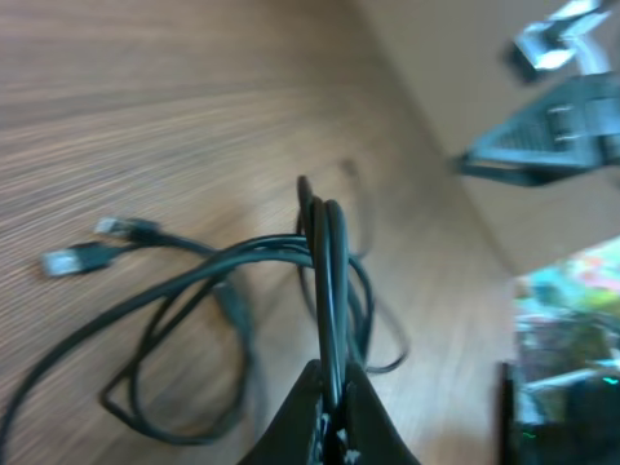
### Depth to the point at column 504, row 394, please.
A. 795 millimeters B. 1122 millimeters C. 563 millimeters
C

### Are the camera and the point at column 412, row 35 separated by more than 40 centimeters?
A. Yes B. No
A

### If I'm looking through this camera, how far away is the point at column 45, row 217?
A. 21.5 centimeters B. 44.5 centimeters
A

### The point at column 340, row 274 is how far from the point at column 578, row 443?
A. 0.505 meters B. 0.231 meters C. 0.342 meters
A

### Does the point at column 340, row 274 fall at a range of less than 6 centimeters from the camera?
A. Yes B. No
B

